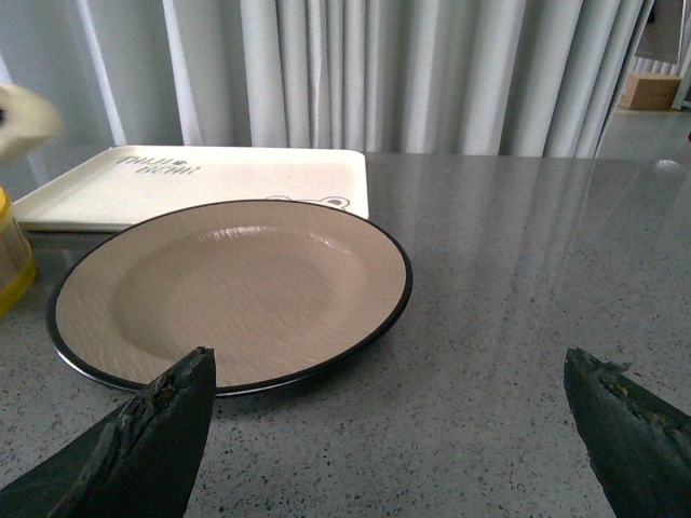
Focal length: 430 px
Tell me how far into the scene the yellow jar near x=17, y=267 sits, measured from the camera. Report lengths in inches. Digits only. 13.0
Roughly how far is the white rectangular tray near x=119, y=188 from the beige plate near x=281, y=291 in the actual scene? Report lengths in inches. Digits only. 13.7
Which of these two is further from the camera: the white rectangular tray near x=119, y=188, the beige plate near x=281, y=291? white rectangular tray
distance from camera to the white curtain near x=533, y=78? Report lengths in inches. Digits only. 25.7
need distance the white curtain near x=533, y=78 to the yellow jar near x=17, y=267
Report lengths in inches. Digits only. 27.3
